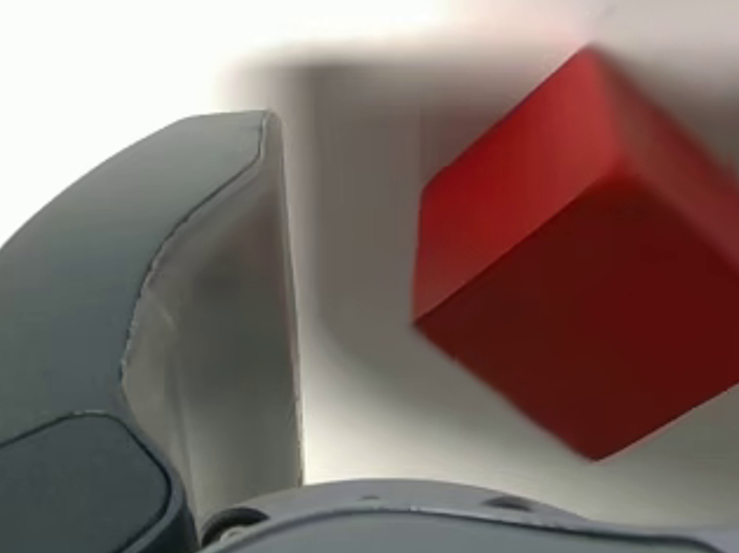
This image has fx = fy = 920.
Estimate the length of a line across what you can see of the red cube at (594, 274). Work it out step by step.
Physical span ≈ 5.5 cm
Opposite edges: (478, 139), (705, 402)
Span in the image = √((705 − 478)² + (402 − 139)²) = 347 px
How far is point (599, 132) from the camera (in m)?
0.126
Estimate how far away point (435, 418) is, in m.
0.200
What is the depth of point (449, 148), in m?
0.164
